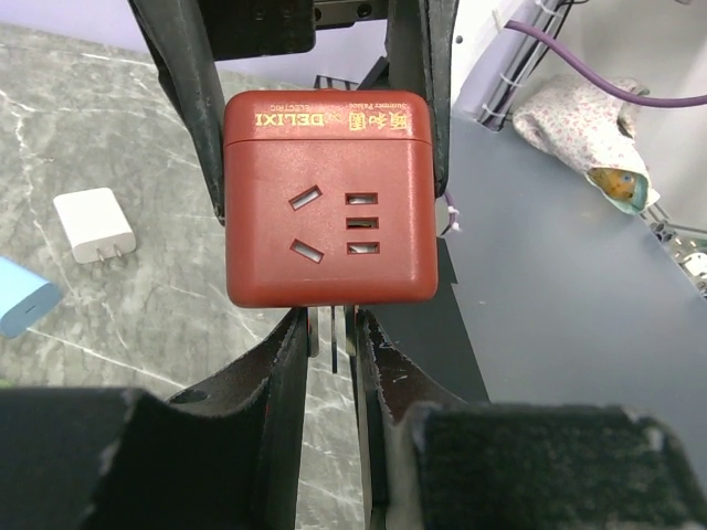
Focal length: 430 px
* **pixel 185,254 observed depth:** 38.3 cm.
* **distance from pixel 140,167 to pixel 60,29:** 31.0 cm.
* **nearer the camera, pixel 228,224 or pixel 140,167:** Pixel 228,224.
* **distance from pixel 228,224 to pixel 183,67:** 4.3 cm.
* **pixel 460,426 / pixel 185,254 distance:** 38.5 cm.
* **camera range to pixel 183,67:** 11.2 cm.
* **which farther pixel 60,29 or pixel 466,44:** Pixel 60,29.
